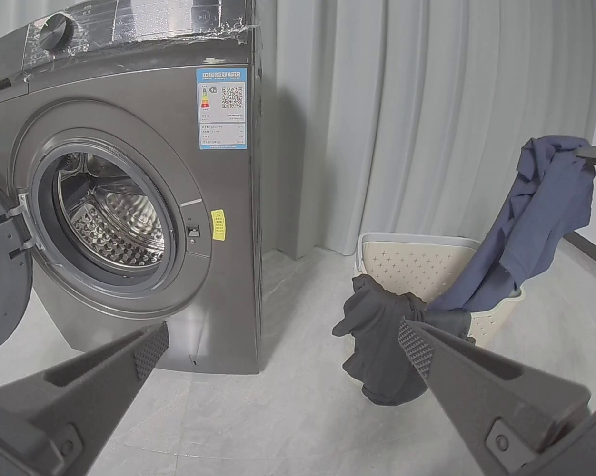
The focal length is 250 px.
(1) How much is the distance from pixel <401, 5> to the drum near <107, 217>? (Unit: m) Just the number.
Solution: 1.247
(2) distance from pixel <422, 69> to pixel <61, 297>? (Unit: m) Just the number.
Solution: 1.348
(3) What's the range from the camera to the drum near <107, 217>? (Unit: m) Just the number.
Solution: 0.620
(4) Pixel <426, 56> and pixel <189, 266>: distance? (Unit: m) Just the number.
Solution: 1.053
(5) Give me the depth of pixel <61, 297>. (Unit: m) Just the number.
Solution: 0.443
